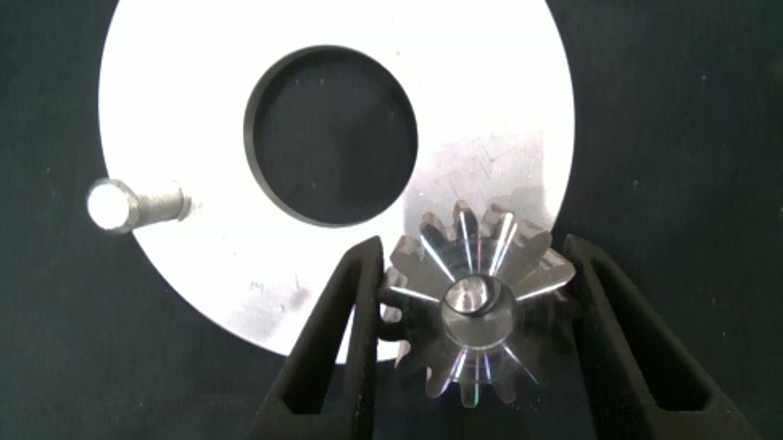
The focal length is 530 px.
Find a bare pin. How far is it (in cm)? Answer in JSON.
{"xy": [113, 203], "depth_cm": 12.8}
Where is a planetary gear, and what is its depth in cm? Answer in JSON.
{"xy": [472, 310], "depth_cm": 10.2}
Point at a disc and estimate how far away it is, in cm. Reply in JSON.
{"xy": [190, 84], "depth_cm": 14.6}
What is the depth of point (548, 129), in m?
0.142
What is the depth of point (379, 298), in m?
0.107
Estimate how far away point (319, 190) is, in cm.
15.8
